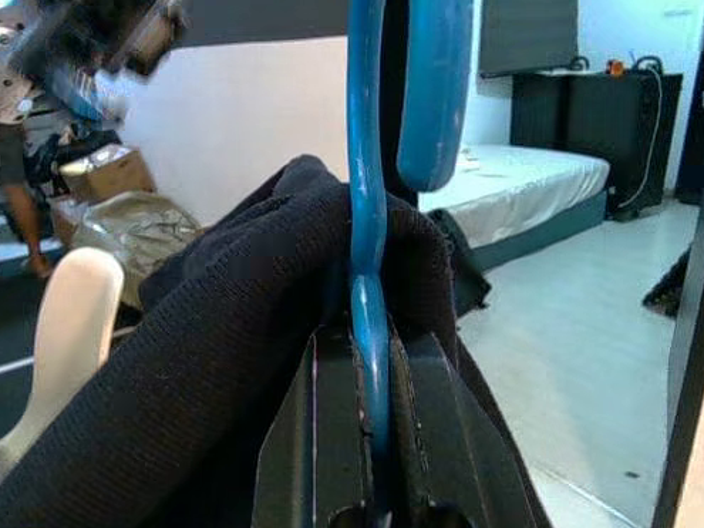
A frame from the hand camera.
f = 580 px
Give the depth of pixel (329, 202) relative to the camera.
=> Roughly 10 centimeters from the viewpoint.
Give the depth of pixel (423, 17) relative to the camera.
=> Roughly 7 centimeters from the viewpoint.
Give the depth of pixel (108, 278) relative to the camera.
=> Roughly 84 centimeters from the viewpoint.
